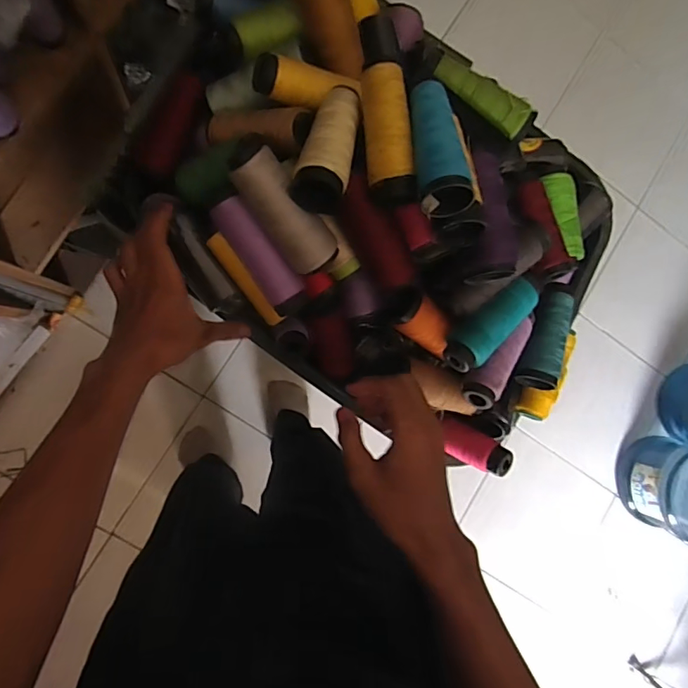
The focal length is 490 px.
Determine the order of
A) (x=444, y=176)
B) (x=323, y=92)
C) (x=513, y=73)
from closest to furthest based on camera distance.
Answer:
(x=444, y=176) < (x=323, y=92) < (x=513, y=73)

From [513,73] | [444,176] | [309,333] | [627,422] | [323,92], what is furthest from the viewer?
[627,422]

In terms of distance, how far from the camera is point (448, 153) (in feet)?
1.18

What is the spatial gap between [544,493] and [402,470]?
1.36m

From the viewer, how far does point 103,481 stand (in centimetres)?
36.4

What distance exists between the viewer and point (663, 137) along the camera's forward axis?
1468 mm

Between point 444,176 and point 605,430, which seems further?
point 605,430

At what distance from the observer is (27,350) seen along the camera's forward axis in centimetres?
110.8

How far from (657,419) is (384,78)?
1537 millimetres

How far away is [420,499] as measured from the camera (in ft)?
1.17

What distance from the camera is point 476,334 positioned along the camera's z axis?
46.9cm

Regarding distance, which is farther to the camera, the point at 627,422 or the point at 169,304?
the point at 627,422

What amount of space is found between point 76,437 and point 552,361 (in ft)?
1.53

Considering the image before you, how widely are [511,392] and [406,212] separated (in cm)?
27.2

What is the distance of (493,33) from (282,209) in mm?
1319

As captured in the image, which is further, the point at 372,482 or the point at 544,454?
the point at 544,454

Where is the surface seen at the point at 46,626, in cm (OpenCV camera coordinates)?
(-18.2, 17.2, 29.9)

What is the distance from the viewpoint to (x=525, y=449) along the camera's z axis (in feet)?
4.92

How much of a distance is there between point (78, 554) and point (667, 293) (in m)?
1.73

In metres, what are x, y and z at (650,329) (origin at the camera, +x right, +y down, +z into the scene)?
(0.959, -0.047, 1.583)

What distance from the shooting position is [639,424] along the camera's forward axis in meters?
1.54

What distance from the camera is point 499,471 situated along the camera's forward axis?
1.766 feet

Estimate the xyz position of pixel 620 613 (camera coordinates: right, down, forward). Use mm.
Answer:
(838, 817, 1561)
